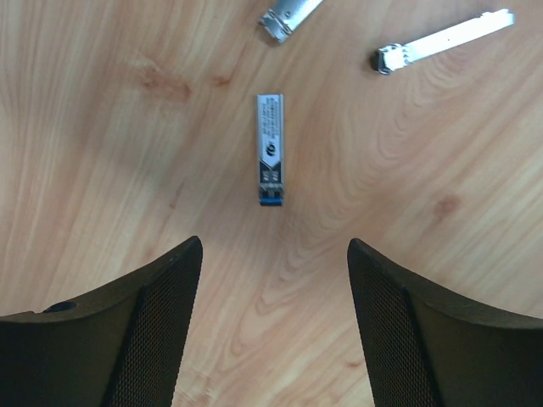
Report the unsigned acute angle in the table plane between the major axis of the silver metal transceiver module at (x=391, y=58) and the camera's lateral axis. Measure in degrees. 22°
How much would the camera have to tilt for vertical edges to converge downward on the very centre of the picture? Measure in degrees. 22°
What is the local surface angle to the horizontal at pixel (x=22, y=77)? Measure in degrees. 0°
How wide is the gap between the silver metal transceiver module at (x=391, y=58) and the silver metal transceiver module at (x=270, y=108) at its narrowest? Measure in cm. 4.5cm
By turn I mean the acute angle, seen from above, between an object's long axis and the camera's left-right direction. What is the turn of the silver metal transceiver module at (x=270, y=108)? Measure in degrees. 89°
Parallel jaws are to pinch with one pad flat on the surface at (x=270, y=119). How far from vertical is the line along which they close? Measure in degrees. 13°
